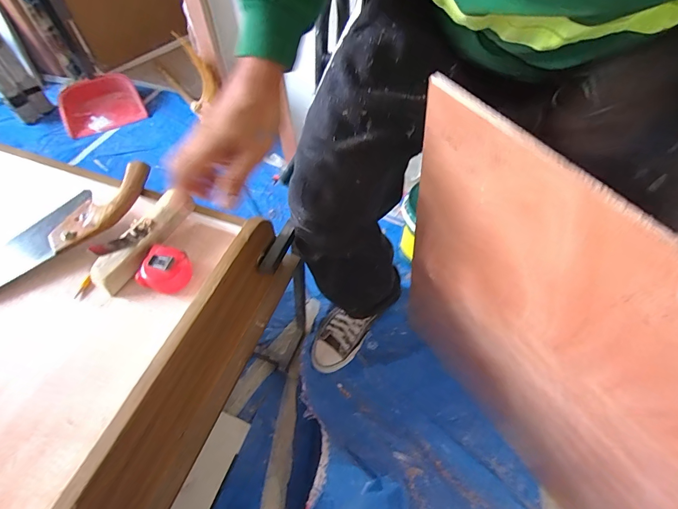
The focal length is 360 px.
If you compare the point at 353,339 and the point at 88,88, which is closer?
the point at 353,339

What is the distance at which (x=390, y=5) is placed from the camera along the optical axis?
40.8 centimetres

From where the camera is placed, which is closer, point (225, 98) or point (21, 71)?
point (225, 98)

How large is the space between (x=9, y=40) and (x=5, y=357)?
1.341 meters

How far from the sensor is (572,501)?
587 mm

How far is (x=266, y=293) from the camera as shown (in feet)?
1.945

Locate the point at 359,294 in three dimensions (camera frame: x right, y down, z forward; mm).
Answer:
(39, 75, 688)

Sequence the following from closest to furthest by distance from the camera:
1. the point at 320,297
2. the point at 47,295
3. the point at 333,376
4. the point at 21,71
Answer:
1. the point at 47,295
2. the point at 333,376
3. the point at 320,297
4. the point at 21,71

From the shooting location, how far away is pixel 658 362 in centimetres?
27.7

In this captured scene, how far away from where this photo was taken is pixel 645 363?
28.9 centimetres

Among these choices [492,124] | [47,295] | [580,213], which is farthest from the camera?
[47,295]

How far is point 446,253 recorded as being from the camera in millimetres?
483

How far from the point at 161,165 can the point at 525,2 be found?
4.047 feet

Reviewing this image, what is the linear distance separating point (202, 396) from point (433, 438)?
506mm

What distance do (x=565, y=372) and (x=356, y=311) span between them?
1.304 feet

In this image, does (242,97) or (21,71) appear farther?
(21,71)

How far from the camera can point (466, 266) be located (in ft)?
1.500

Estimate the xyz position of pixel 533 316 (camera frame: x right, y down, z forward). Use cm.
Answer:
(21.0, 6.7, 39.0)

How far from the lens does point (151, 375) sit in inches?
15.31

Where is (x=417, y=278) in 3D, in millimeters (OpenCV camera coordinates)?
(140, 42, 637)

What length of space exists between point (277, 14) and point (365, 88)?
13.8cm

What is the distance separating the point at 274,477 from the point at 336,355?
26.7 centimetres

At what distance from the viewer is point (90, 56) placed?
1.403m
